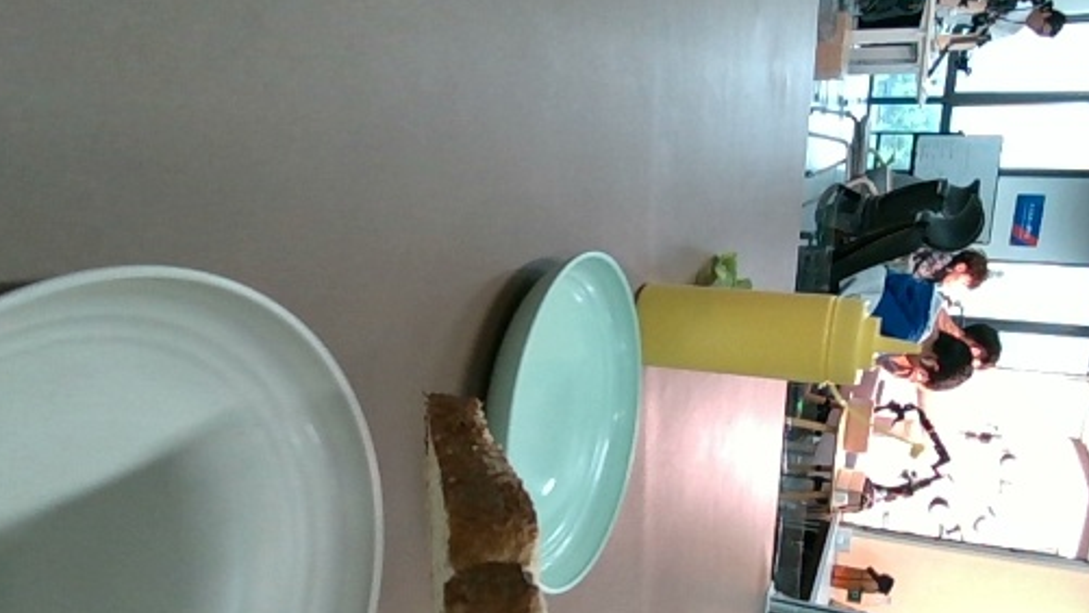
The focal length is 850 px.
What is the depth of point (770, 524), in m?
1.481
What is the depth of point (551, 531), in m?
0.532
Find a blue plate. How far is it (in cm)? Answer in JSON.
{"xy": [568, 370], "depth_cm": 53.1}
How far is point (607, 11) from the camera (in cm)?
53.2
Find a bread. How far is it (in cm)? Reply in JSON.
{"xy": [492, 609], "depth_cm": 13.7}
